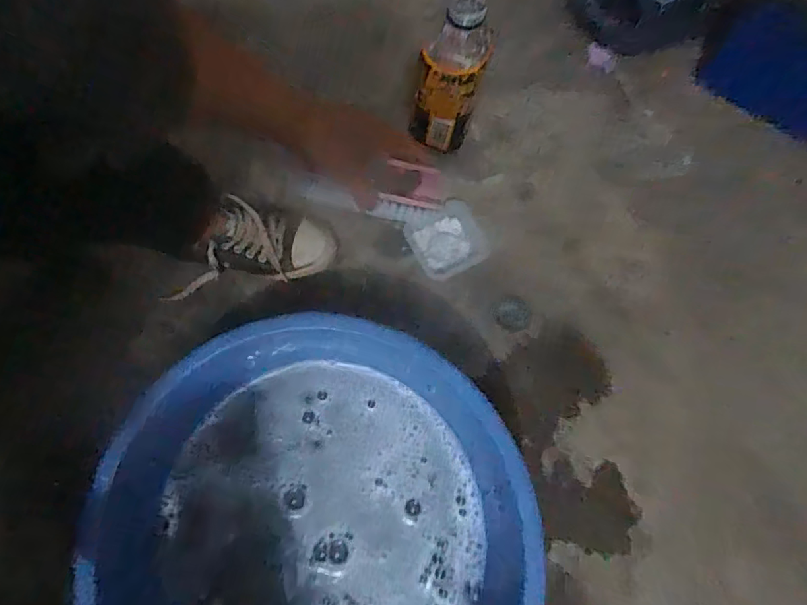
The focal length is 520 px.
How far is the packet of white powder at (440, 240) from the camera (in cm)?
67.2
